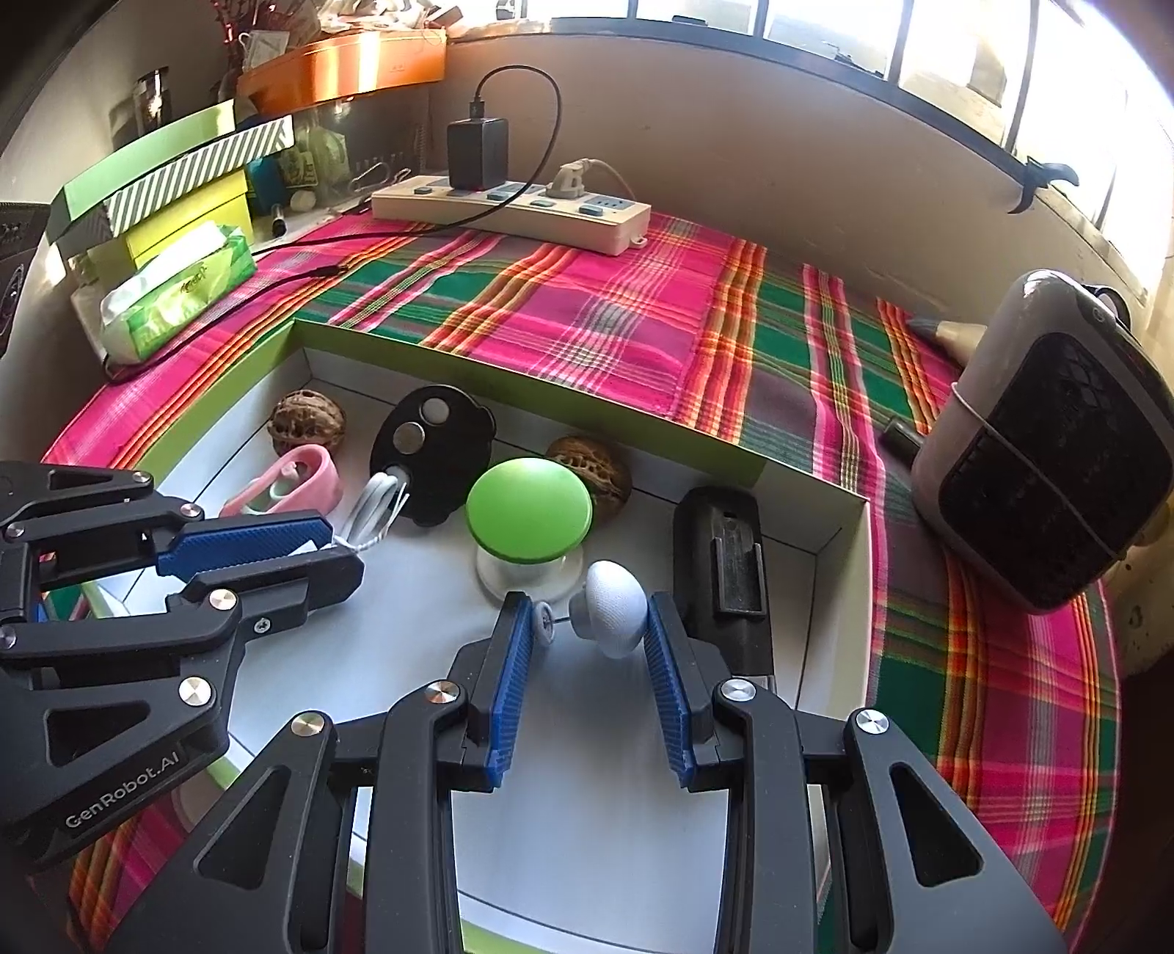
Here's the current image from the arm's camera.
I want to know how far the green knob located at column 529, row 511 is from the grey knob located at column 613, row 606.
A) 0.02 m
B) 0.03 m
B
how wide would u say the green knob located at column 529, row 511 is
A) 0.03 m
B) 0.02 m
A
